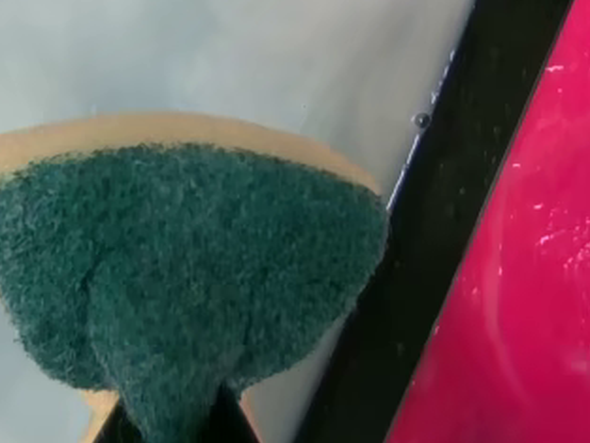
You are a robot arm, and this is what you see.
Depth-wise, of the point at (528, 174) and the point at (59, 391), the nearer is the point at (59, 391).
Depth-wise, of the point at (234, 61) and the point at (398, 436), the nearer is the point at (234, 61).
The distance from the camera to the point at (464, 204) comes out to 19.0 cm.
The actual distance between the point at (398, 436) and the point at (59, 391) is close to 12.2 cm.
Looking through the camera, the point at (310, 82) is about 20.4 cm away.
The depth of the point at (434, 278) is 18.9 cm.
